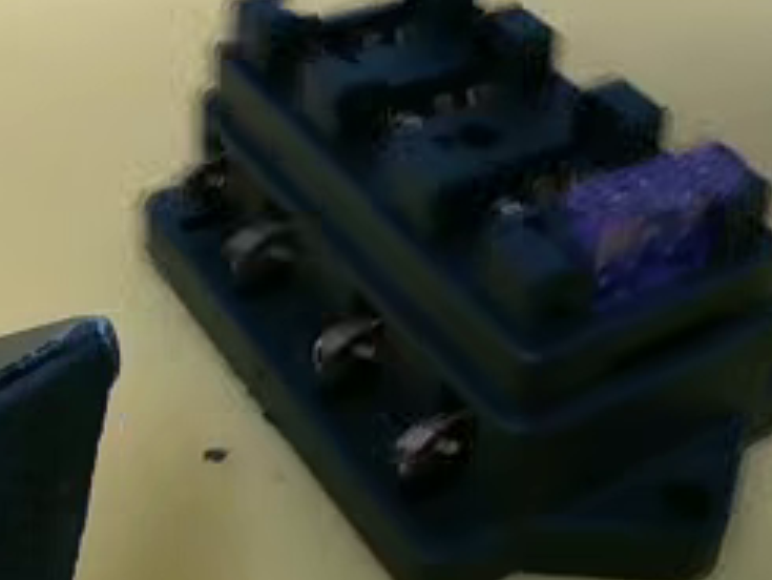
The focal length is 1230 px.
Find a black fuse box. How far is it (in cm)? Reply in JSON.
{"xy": [502, 310], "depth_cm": 11.5}
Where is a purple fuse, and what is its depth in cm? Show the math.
Location: (656, 222)
Edge pixels: (651, 160), (689, 276)
Apparent size = √((689 − 651)² + (276 − 160)²) = 122 px
Physical size ≈ 1.2 cm
Depth = focal length × physical size ÷ apparent size = 1230 × 1.2 ÷ 122 = 12.1 cm
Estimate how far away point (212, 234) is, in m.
0.153
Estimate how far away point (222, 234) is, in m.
0.152
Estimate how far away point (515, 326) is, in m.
0.114
